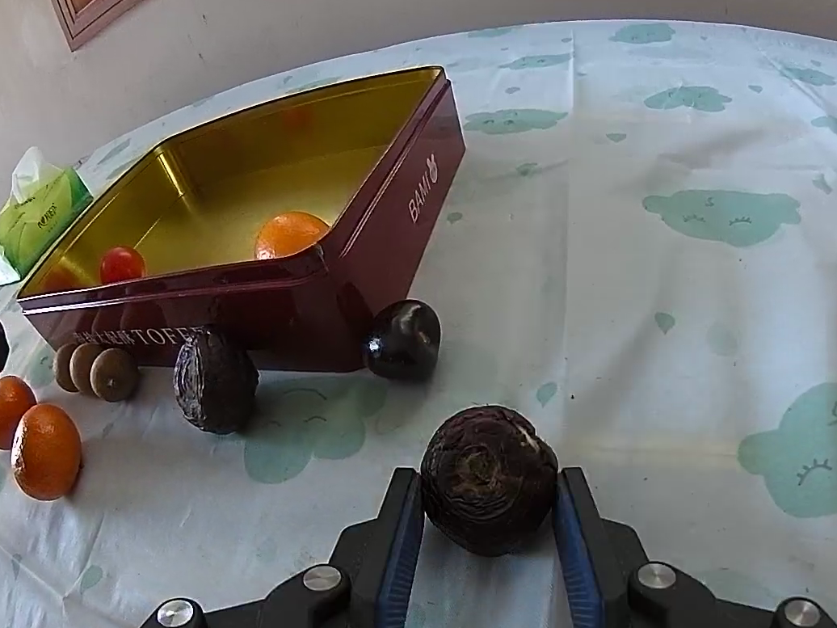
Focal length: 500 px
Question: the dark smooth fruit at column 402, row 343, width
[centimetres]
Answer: about 2.4 centimetres

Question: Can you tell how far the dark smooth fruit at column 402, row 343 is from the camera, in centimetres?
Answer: about 15.3 centimetres

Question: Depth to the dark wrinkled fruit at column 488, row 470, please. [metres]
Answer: about 0.111 metres

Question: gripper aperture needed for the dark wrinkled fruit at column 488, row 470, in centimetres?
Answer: about 3.3 centimetres

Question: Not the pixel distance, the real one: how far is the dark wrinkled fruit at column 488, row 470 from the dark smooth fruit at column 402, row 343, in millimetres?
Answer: about 58 millimetres

